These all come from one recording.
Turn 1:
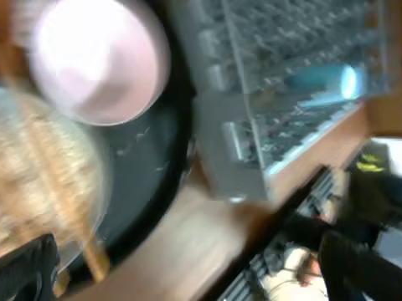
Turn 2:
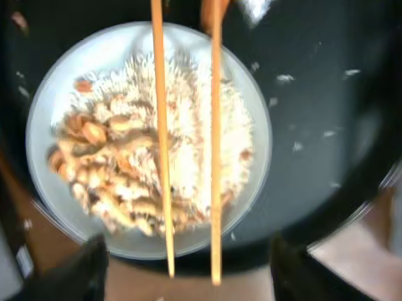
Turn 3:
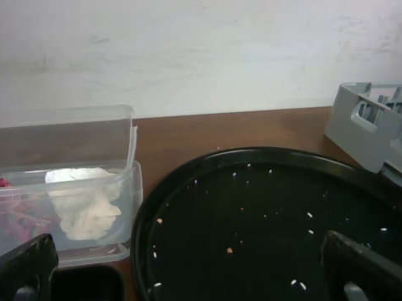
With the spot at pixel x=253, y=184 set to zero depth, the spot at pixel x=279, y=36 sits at 19 cm.
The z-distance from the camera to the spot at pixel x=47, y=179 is 41 cm.
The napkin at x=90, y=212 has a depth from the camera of 26 cm.
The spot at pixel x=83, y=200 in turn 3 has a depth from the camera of 25 cm.
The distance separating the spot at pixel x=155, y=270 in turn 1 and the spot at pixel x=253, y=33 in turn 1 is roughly 38 cm.
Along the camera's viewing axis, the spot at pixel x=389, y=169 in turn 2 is 26 cm out.
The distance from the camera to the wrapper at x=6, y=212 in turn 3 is 24 cm.
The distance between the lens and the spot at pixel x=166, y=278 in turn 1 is 38 cm.
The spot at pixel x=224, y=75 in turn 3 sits 62 cm from the camera.
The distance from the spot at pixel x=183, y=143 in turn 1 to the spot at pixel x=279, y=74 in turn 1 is 23 cm.
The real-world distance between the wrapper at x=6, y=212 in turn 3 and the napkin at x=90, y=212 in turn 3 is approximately 7 cm.
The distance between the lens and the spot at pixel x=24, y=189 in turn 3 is 23 cm.
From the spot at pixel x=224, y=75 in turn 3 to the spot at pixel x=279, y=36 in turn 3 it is 14 cm.
